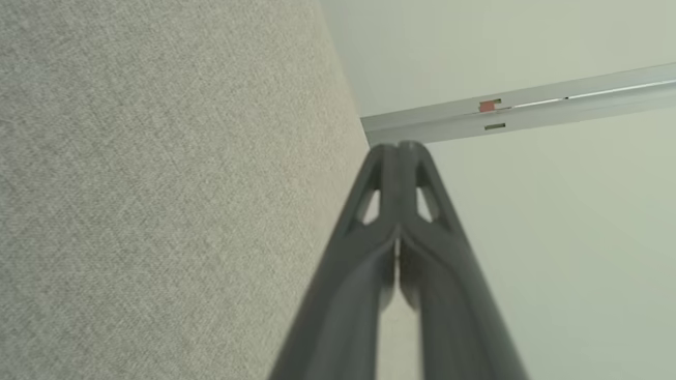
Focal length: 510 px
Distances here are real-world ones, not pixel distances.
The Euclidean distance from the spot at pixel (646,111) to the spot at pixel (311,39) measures sixty-one centimetres.
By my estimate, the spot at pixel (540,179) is eighty-six centimetres from the camera.
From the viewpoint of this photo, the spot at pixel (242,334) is twenty-seven centimetres away.
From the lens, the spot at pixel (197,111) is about twenty-five centimetres away.
